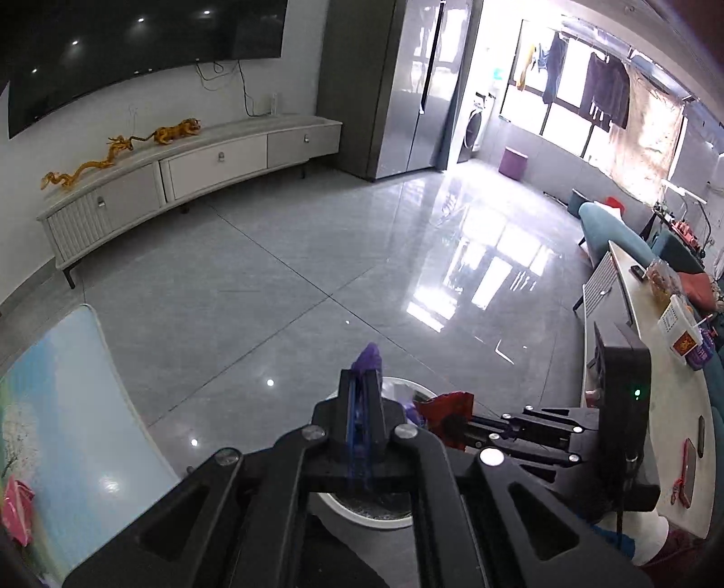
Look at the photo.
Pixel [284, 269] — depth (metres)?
1.012m
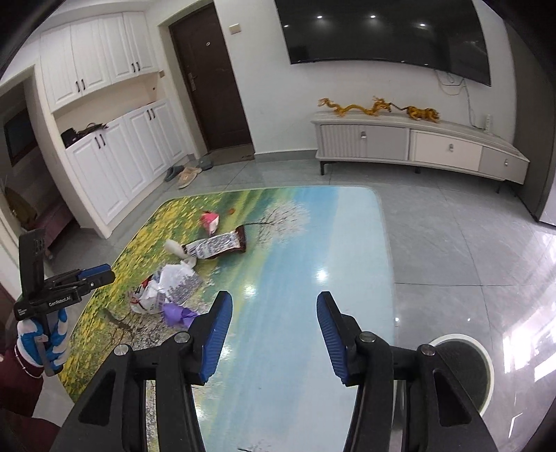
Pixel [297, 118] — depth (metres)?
1.457m
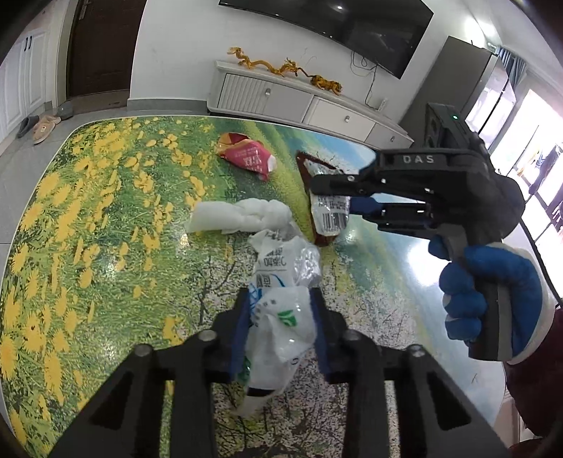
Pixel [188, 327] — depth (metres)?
0.114m
